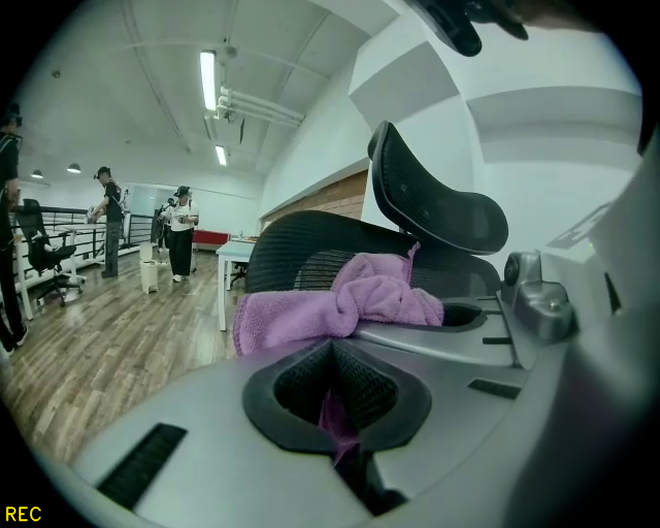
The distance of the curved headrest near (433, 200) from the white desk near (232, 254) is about 138.8 cm.
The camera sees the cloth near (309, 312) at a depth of 10.4 cm.
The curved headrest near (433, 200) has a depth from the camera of 17.9 cm.
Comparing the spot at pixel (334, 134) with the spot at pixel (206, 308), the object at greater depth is the spot at pixel (206, 308).
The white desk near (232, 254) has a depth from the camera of 118.0 cm.
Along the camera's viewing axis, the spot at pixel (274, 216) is 297.5 cm out.
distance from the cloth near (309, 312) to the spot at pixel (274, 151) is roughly 416.4 cm
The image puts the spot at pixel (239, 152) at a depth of 313.1 cm.
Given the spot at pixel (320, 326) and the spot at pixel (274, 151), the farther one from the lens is the spot at pixel (274, 151).
